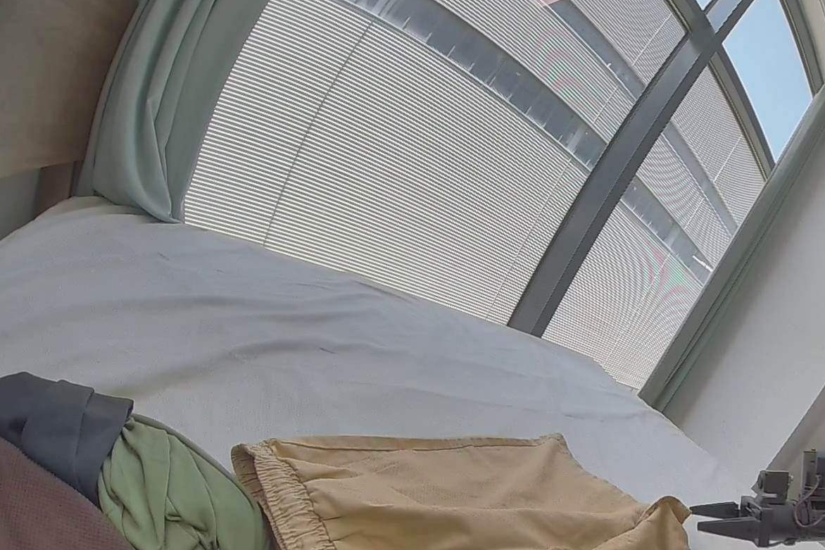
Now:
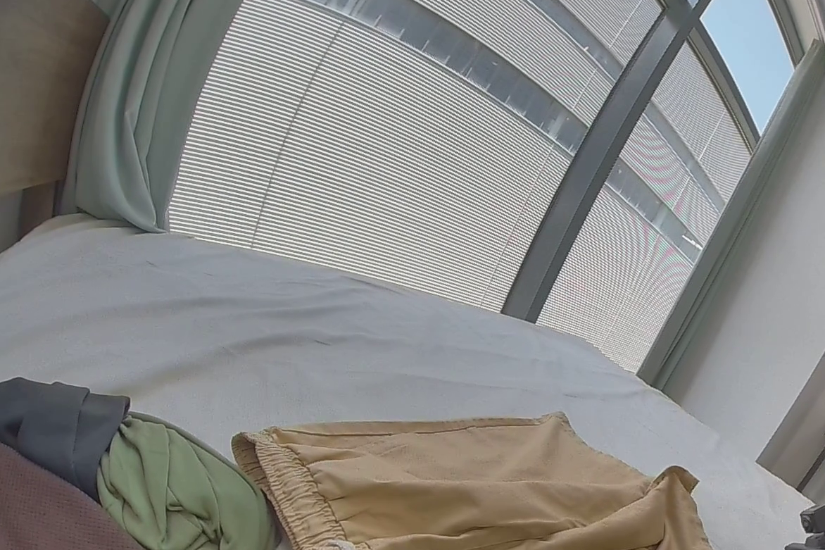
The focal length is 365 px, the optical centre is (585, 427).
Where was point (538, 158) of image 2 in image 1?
[556, 171]
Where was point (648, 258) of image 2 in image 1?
[658, 276]
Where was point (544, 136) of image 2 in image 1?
[562, 149]
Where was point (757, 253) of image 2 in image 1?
[765, 279]
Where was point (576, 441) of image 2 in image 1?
[572, 464]
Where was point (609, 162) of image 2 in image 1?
[625, 179]
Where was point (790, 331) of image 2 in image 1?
[793, 359]
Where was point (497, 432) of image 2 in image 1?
[494, 452]
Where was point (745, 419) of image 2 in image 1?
[744, 444]
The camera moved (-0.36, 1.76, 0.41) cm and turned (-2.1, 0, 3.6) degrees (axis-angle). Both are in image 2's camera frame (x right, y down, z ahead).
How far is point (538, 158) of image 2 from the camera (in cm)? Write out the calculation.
In image 1: (556, 171)
Lens distortion: too large to triangulate
Depth ≈ 122.4 cm
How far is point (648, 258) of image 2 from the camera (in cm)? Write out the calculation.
In image 1: (658, 276)
Lens distortion: too large to triangulate
Depth ≈ 181.8 cm
